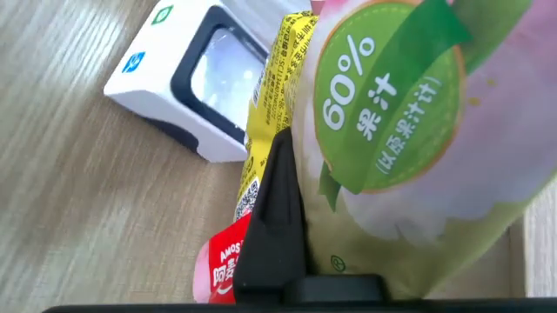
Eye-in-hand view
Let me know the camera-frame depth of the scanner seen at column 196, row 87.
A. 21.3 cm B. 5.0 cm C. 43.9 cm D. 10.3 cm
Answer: A
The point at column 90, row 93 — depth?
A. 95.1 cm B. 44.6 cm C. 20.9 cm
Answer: C
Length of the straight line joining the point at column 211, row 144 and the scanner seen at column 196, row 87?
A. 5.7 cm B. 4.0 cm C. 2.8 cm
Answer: A
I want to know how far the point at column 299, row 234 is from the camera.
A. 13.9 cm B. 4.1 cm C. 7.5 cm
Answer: C
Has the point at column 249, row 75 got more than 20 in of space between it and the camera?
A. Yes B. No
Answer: B
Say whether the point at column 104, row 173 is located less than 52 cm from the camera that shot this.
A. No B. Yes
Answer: B
